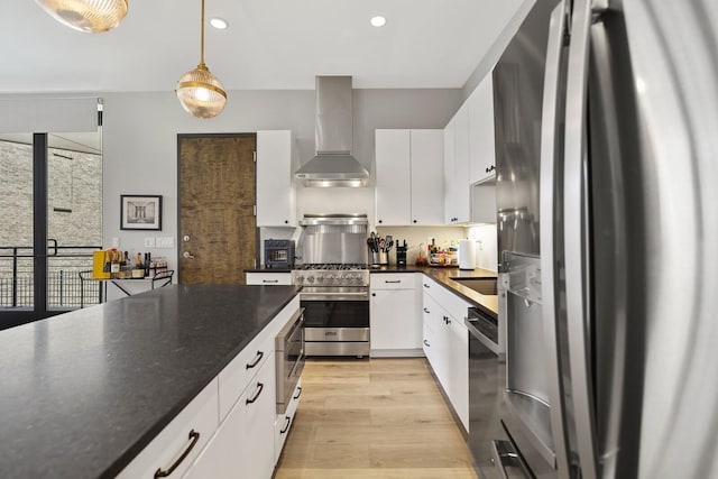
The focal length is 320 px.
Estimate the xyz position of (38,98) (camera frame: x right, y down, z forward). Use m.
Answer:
(-3.85, -1.70, 3.82)

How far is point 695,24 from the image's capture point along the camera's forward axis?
1.21 ft

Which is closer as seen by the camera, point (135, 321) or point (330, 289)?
point (135, 321)

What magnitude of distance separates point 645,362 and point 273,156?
351 cm

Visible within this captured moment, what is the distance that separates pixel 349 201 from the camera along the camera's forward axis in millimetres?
3855

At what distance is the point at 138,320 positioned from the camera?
126 centimetres

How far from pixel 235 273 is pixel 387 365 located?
2.07 meters

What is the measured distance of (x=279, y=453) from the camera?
173cm

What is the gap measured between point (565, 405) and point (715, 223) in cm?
37

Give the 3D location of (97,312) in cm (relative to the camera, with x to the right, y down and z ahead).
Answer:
(-114, 32, 138)

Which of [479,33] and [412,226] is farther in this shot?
[412,226]

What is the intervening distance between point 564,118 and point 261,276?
3.10 m

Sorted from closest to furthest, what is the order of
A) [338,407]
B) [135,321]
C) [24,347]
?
[24,347]
[135,321]
[338,407]

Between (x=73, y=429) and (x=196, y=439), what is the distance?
0.94 feet

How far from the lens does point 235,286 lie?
6.85 ft

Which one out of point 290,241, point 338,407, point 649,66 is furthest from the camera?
point 290,241

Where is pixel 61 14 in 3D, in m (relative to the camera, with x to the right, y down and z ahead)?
(-1.15, -0.87, 1.23)

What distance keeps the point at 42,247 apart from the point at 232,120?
274cm

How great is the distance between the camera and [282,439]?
173 cm

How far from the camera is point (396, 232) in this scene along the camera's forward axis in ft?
12.5

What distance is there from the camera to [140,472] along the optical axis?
571 mm

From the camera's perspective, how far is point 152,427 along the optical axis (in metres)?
0.56
